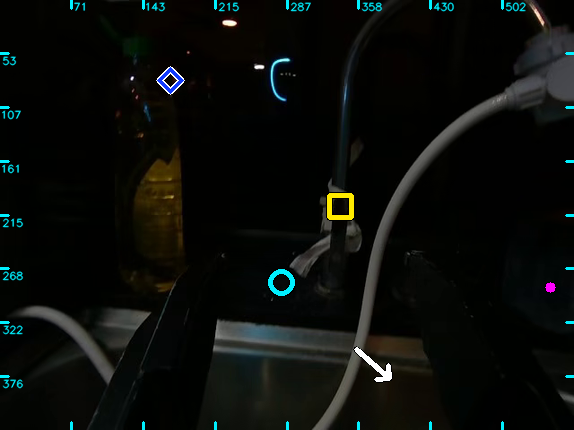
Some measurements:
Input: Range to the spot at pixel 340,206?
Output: 355 mm
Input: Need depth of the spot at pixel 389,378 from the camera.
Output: 345 mm
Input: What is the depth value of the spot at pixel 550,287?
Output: 361 mm
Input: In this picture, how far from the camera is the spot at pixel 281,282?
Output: 431 mm
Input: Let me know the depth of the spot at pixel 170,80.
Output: 390 mm
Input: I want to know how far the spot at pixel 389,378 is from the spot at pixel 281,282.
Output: 156 mm
